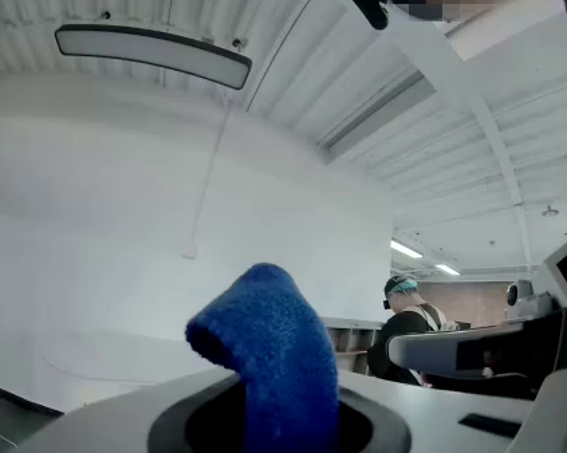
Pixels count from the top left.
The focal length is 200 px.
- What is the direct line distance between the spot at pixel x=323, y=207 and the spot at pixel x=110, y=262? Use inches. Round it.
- 64 inches
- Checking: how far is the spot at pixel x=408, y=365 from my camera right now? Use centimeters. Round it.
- 12 centimeters
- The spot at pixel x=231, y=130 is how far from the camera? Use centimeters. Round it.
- 151 centimeters
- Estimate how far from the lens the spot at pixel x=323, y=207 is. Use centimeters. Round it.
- 175 centimeters
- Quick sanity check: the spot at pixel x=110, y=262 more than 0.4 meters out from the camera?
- Yep
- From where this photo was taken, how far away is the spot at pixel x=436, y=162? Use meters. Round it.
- 1.62 meters
